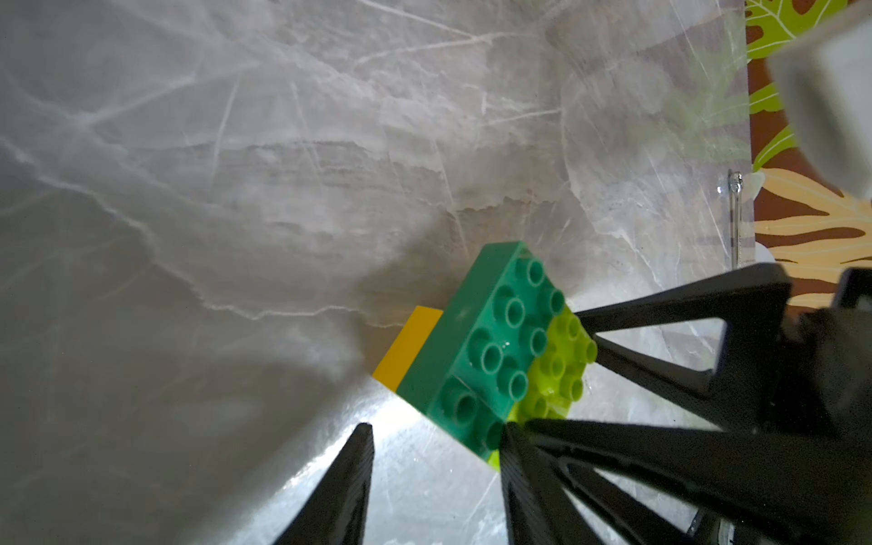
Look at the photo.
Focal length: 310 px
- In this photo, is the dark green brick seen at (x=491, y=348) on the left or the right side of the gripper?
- right
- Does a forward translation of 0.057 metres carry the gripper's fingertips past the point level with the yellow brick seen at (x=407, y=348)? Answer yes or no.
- yes
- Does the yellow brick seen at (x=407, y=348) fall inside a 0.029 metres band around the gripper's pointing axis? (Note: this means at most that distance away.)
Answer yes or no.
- yes
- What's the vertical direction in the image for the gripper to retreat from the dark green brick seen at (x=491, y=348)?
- down
